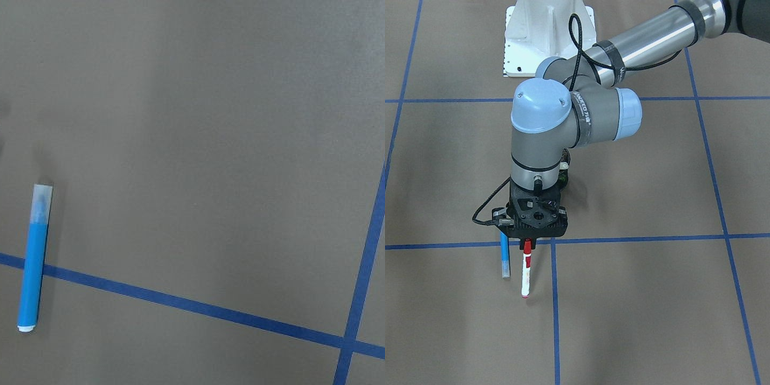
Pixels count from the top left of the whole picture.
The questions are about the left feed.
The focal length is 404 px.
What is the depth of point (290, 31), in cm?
34.9
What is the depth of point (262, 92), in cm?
35.1
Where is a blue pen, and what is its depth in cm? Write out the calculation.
Pixel: (33, 259)
Endpoints: (26, 331), (43, 185)
Size in the image = √((43 - 26)² + (331 - 185)²) = 147 px
Actual size ≈ 13.2 cm
Depth = focal length · actual size / size in the image = 404 · 13.2 / 147 = 36.3 cm
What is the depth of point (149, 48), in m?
0.36
